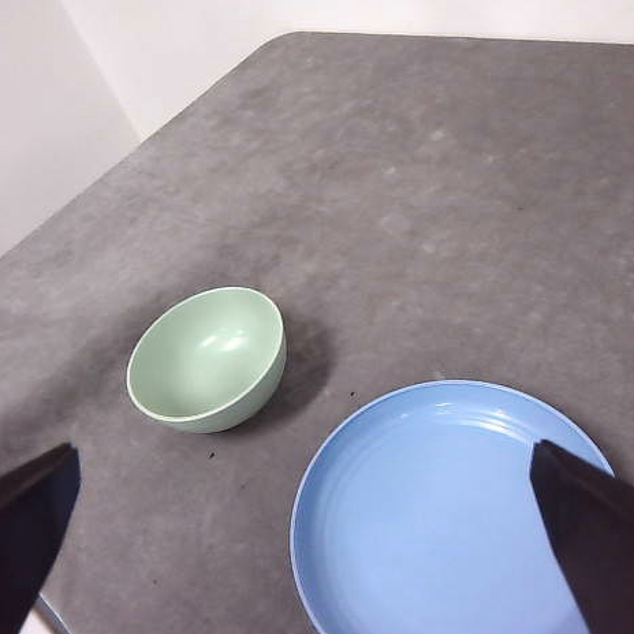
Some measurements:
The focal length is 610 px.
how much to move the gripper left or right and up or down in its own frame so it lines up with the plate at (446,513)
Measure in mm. right: 91 millimetres; down: 193 millimetres
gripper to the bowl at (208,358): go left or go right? left
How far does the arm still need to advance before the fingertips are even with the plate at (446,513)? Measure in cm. 22.1 centimetres
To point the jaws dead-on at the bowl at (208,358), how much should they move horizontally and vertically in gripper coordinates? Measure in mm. left: 88 millimetres; down: 169 millimetres
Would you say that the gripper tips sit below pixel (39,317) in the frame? yes
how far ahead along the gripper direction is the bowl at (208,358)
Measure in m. 0.403 metres
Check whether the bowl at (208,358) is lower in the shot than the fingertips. no
